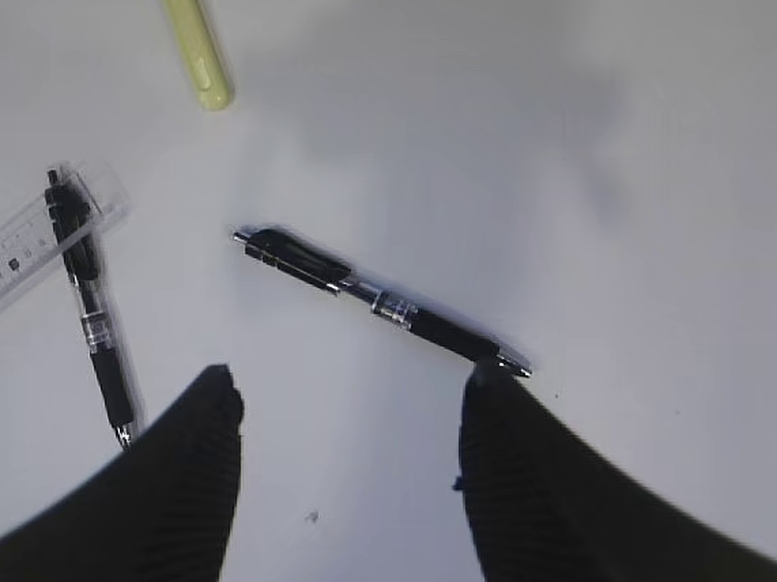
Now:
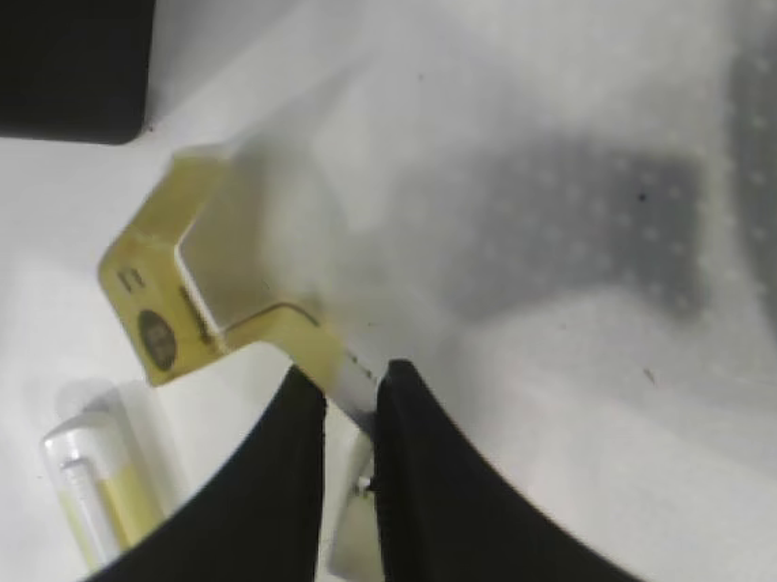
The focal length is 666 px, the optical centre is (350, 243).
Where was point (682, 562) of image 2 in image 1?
out of view
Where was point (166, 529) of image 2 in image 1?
on the gripper
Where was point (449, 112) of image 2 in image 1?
out of view
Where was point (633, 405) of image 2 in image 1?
out of view
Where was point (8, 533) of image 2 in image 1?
out of view
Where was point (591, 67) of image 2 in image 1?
out of view
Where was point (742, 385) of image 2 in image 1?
out of view
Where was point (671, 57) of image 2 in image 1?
out of view
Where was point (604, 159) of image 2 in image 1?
out of view
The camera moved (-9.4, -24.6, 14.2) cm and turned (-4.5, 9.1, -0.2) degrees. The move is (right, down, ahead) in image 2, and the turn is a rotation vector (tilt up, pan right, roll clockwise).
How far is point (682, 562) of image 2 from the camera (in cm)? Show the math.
Match in image 1: out of view, so can't triangulate
Estimated depth ≈ 13.9 cm
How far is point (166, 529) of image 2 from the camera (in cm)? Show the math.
Match in image 1: it moves with the camera, so can't triangulate
Estimated depth ≈ 7.0 cm
